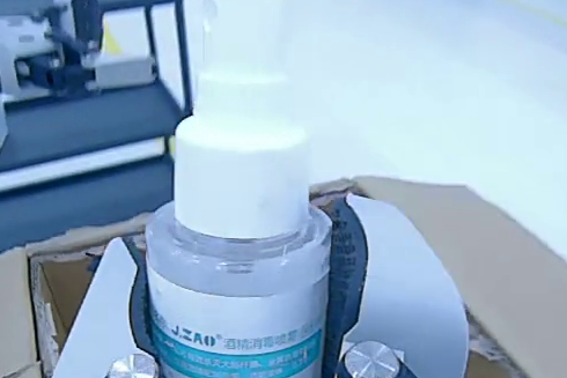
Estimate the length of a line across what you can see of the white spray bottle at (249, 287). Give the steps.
Actual span ≈ 3.3 cm
Endpoints: (149, 283), (325, 290)
Span in the image = √((325 − 149)² + (290 − 283)²) = 176 px
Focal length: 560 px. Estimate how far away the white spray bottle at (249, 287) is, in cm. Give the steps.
Depth = focal length × actual span / span in the image = 560 × 3.3 / 176 = 10.5 cm
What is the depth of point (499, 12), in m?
3.18
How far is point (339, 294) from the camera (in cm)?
10.7
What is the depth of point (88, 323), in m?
0.10
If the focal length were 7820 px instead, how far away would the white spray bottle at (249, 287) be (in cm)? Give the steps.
Depth = focal length × actual span / span in the image = 7820 × 3.3 / 176 = 146.6 cm
